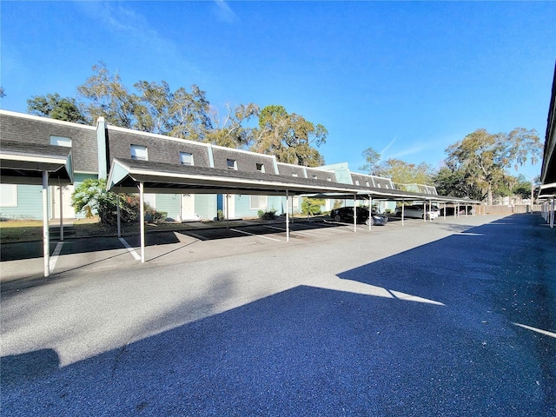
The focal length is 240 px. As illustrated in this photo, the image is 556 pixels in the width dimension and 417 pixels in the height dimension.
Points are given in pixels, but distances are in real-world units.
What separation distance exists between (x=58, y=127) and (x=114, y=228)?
6.82m

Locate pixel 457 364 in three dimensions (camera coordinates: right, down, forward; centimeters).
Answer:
(178, 155, 241)

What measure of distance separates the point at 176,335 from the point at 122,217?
42.8ft

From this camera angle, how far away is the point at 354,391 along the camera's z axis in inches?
80.4

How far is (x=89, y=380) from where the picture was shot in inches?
85.6

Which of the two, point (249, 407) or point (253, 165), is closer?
point (249, 407)

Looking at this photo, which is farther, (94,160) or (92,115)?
(92,115)

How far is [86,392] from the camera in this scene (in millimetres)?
2037

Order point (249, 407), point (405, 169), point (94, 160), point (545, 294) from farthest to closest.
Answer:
1. point (405, 169)
2. point (94, 160)
3. point (545, 294)
4. point (249, 407)

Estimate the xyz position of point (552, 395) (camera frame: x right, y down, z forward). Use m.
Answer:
(2.25, 1.54, 1.99)

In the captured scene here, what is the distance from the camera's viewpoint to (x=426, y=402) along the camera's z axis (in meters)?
1.93

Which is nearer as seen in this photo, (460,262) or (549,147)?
(549,147)

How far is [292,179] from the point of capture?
10711 millimetres

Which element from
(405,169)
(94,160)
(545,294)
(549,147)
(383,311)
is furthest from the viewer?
(405,169)

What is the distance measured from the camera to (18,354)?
256 centimetres

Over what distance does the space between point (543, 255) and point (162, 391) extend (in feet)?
36.9

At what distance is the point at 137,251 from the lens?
777 centimetres

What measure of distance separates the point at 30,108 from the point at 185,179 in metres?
30.8

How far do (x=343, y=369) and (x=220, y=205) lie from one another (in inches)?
729

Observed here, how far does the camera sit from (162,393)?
202cm

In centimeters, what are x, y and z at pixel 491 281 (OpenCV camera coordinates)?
(459, 156, 521)

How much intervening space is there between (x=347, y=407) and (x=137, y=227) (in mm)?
14345

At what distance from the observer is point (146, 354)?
2564 millimetres
